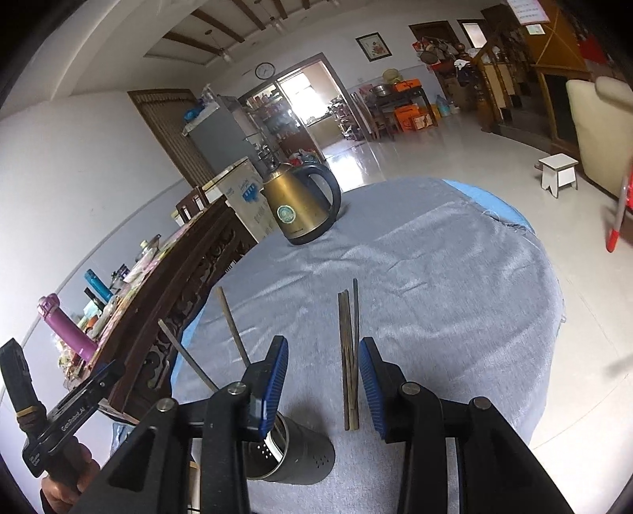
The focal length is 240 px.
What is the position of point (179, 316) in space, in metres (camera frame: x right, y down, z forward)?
(-0.427, 0.115, 0.642)

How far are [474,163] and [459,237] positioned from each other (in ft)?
6.66

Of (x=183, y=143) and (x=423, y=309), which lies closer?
(x=423, y=309)

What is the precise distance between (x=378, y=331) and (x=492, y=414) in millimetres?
278

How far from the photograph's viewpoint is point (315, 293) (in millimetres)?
476

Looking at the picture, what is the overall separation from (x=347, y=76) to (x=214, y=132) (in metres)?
2.73

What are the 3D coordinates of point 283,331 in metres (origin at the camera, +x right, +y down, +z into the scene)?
(-0.069, 0.098, 0.444)

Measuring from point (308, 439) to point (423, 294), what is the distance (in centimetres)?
25.6

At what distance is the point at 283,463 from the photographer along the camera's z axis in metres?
0.16

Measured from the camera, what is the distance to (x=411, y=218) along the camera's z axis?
1.627 ft

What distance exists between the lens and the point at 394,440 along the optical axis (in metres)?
0.07

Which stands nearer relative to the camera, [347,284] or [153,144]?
[347,284]

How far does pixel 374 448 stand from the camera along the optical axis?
0.725 feet

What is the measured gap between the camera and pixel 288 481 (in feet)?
0.59

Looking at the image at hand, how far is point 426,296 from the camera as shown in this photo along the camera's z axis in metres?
0.34

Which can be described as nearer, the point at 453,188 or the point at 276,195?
the point at 453,188

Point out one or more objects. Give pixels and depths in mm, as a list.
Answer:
- perforated metal holder (301,463): 180 mm

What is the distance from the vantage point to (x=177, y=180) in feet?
6.94
